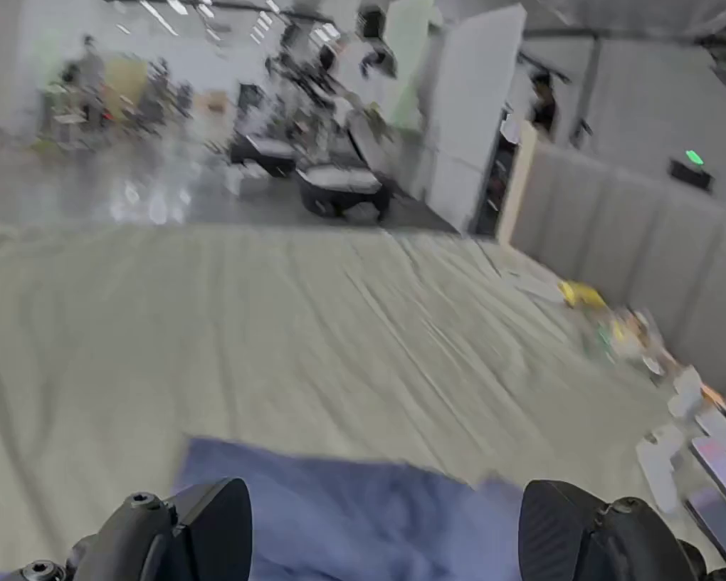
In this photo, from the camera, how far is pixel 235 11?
18.575 feet

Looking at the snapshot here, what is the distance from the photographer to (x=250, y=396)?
1.412 feet

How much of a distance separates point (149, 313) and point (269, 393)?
236 mm

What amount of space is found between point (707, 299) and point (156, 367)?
96.2 centimetres

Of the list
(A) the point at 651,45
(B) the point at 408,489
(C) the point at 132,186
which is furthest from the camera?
(A) the point at 651,45

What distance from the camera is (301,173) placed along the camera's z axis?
2.931 m

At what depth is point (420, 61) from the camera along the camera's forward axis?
3530 mm

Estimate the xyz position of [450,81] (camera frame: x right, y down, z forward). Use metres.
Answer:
(0.749, -1.860, 3.240)

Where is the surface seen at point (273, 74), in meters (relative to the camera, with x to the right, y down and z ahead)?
(-0.864, -2.045, 3.453)

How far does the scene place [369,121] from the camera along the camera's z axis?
9.117 ft

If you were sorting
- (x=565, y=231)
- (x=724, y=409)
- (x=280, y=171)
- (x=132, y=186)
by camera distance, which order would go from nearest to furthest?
(x=724, y=409), (x=565, y=231), (x=132, y=186), (x=280, y=171)

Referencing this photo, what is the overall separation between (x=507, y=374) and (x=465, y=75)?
10.217 feet

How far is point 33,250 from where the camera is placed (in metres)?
0.626

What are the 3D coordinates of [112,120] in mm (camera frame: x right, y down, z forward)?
(-3841, -2593, 5107)

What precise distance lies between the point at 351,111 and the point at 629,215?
2305 mm

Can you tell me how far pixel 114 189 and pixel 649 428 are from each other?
3.669 m

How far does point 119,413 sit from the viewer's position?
1.172ft

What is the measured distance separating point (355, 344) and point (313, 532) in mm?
304

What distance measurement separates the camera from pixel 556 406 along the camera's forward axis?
50.9 cm

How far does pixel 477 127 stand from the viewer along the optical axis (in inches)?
109.68

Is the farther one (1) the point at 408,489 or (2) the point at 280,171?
(2) the point at 280,171

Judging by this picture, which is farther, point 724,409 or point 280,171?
point 280,171

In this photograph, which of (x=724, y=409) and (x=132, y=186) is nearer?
(x=724, y=409)
